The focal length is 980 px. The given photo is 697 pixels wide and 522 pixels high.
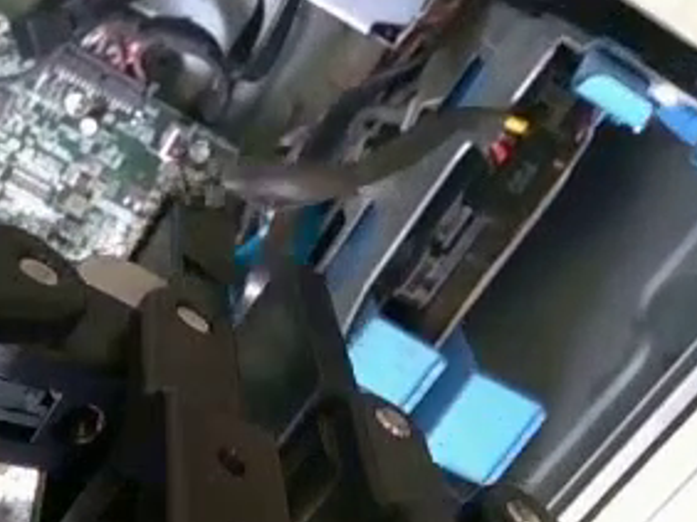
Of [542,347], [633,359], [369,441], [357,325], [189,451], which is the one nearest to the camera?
[189,451]

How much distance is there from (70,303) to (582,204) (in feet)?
0.755

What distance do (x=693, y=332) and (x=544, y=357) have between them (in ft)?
0.174

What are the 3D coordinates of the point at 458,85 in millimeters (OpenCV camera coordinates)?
(26, -42, 246)

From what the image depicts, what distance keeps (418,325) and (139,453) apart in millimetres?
149

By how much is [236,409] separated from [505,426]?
0.151 meters

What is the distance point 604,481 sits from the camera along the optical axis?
0.239 metres

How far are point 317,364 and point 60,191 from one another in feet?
0.787

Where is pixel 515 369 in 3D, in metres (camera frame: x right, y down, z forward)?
(0.048, 0.032, 0.295)

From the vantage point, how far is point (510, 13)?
24.0 cm

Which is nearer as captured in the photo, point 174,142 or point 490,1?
point 490,1

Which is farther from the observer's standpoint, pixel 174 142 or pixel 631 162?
pixel 174 142

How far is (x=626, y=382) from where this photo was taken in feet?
0.827

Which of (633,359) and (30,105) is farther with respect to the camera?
(30,105)

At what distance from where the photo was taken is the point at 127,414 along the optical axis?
3.90 inches

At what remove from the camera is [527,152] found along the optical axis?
0.211 m

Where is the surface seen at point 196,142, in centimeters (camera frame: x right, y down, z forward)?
(-5.4, -4.2, 34.4)

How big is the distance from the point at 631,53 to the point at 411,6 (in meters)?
0.064

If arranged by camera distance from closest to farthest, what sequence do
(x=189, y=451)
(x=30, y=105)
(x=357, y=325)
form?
(x=189, y=451)
(x=357, y=325)
(x=30, y=105)

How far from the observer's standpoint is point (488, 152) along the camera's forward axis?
0.707ft

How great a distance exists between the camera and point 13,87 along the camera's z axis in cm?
32.9

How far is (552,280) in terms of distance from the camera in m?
0.304

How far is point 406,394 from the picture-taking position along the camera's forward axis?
0.774 ft
